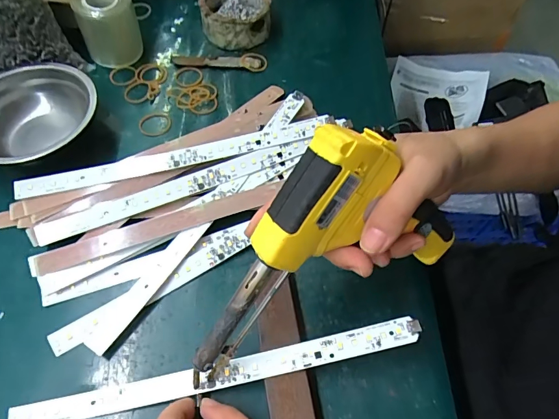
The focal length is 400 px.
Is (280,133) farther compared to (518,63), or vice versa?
(518,63)

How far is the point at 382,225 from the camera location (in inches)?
8.70

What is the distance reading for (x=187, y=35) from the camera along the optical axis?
0.511 metres

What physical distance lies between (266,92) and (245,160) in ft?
0.382

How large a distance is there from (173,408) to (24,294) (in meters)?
0.171

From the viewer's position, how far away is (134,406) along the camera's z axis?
0.262 metres

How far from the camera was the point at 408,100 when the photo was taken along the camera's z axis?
951mm

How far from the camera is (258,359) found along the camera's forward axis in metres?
0.268

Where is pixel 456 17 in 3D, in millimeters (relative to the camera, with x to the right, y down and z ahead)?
(482, -522, 1135)

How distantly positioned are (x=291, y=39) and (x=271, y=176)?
222 mm

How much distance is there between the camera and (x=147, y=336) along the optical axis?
0.960 feet

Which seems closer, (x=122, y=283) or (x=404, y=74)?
(x=122, y=283)

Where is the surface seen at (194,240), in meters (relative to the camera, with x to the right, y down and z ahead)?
(-0.072, 0.026, 0.329)

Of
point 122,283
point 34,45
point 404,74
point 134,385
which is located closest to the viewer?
point 134,385

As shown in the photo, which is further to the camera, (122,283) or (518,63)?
(518,63)

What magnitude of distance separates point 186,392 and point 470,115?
2.847ft

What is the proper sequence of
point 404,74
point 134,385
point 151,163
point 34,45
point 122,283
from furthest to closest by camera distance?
point 404,74 → point 34,45 → point 151,163 → point 122,283 → point 134,385

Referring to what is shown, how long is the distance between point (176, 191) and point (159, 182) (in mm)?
19

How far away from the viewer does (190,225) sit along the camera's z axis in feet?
1.084

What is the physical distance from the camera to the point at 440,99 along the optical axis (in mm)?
937

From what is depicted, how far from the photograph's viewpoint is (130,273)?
32.0 cm

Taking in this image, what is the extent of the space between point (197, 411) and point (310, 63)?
1.244 feet

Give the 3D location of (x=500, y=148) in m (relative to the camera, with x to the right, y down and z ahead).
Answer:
(0.158, -0.043, 0.290)
